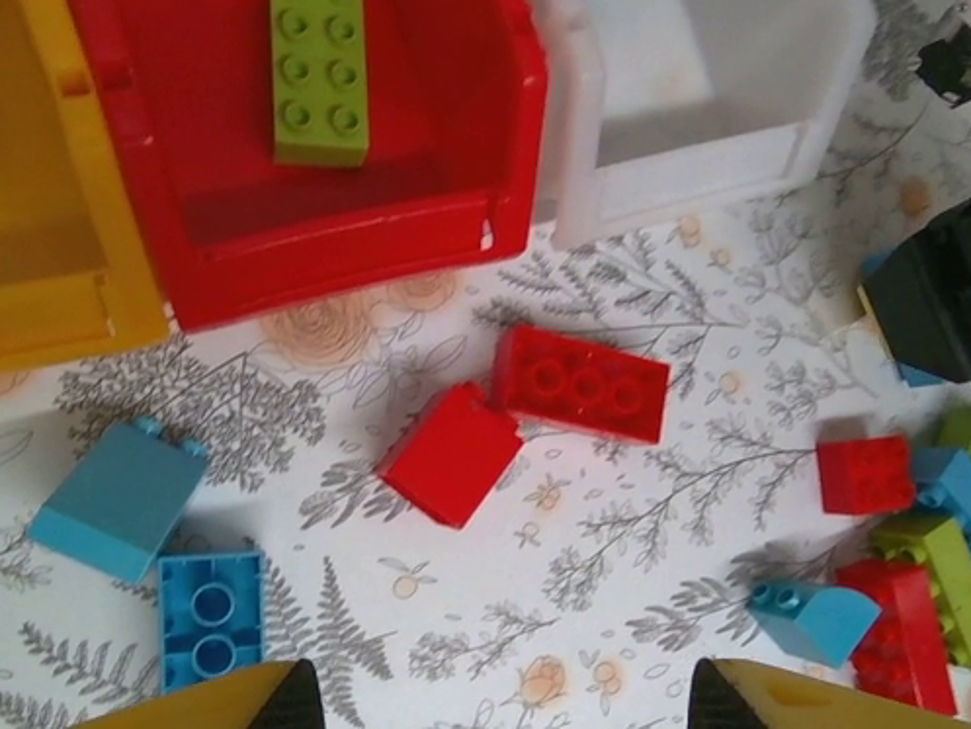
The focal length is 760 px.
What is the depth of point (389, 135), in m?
0.285
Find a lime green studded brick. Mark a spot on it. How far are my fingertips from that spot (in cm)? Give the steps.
Where the fingertips would meet: pixel (505, 696), depth ≈ 9.4 cm
Lime green studded brick: pixel (317, 61), depth ≈ 25.9 cm
Ahead = object depth - fingertip depth = 25.9 - 9.4 = 16.5 cm
Right of the fingertips ≈ -6.1 cm
Down from the fingertips ≈ -15.6 cm
Distance = √(ahead² + right² + down²) = √(16.5² + (-6.1)² + (-15.6)²) = 23.5 cm
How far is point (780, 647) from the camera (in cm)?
32.1
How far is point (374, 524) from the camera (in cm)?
27.5
